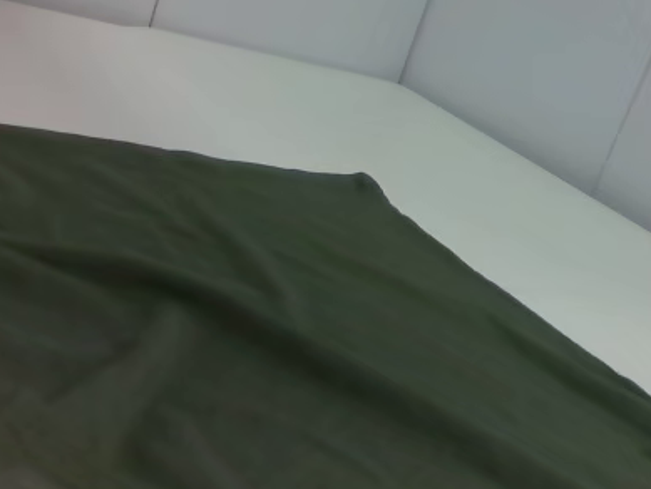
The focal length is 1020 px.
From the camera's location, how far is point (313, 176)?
797 millimetres

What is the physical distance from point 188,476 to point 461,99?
95.1 centimetres

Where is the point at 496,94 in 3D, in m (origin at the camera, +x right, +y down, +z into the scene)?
(0.208, -0.183, 1.229)

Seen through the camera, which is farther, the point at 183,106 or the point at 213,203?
the point at 183,106

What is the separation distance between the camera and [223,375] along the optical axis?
0.460m

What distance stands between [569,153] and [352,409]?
75.9cm

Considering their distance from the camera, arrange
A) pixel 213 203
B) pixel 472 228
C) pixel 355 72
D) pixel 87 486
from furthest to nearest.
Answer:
pixel 355 72 > pixel 472 228 > pixel 213 203 > pixel 87 486

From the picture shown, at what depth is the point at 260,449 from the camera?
0.416 meters

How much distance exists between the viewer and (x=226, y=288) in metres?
0.522

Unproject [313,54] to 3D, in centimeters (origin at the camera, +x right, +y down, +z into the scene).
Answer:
(-1.5, -23.2, 123.6)

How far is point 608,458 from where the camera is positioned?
1.679 feet

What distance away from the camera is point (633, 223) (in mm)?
1068

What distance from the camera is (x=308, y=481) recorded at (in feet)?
1.336

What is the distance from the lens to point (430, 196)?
0.875 metres

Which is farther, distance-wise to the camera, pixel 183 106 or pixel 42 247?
pixel 183 106

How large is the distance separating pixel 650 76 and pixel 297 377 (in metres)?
0.744

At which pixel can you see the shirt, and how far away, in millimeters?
(235, 406), 441 millimeters

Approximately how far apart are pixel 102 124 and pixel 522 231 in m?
0.366
